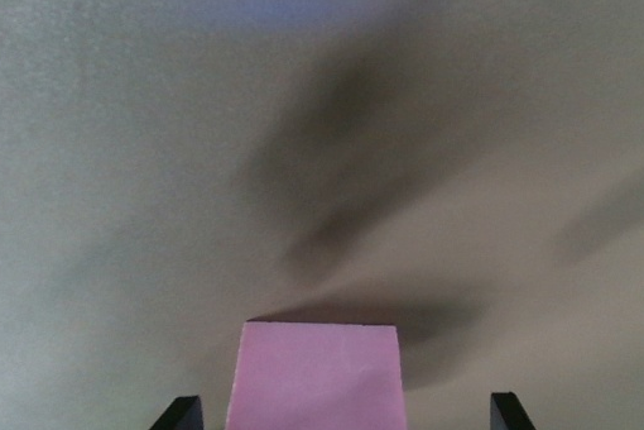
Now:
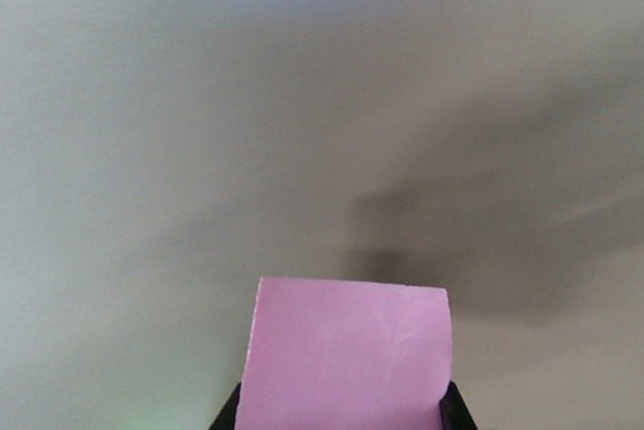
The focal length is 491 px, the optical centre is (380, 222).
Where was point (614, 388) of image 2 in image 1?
[456, 409]
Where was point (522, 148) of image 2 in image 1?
[228, 258]
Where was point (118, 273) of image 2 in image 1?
out of view
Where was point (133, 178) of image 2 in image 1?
out of view
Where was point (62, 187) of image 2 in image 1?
out of view
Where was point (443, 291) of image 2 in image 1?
moved
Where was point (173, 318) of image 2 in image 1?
out of view
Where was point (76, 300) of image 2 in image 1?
out of view
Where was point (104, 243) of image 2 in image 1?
out of view
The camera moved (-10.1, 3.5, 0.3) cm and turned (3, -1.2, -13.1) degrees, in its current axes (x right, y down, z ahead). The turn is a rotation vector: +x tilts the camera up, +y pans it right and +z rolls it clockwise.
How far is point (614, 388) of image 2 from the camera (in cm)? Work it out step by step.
Match in image 1: (456, 409)
Lens distortion: small
Corrected for the turn = (456, 409) rotated by (-3, 1.2, 13.1) degrees = (420, 453)
Shift in x = 420 - 614 = -194 px
Pixels from centre = 420 - 380 = 40 px
Depth = (focal length * move right - pixels from centre * move ahead) / shift = (491 * (-10.1) - 40 * 0.3) / (-194) = (-4959.1 - 12) / (-194) = -4971.1 / (-194) = 25.6 cm
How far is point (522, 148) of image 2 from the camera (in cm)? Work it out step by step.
Match in image 1: (228, 258)
Lens distortion: small
Corrected for the turn = (228, 258) rotated by (-3, 1.2, 13.1) degrees = (232, 249)
Shift in x = 232 - 522 = -290 px
Pixels from centre = 232 - 380 = -148 px
Depth = (focal length * move right - pixels from centre * move ahead) / shift = (491 * (-10.1) - (-148) * 0.3) / (-290) = (-4959.1 - (-44.4)) / (-290) = -4914.7 / (-290) = 16.9 cm
